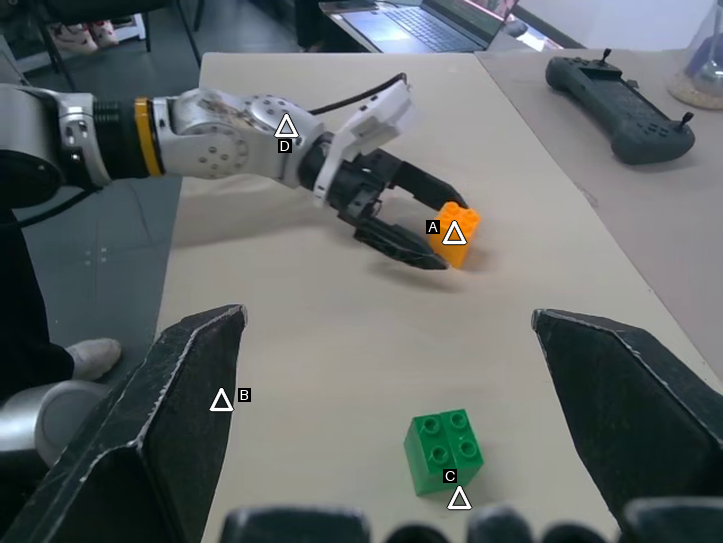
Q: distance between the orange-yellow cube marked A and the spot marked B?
About 28.6 centimeters.
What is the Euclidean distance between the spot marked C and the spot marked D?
About 28.0 centimeters.
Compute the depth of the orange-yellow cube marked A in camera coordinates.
About 34.7 centimeters.
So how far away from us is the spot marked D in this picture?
About 34.5 centimeters.
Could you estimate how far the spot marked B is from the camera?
About 8.4 centimeters.
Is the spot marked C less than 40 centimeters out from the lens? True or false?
True.
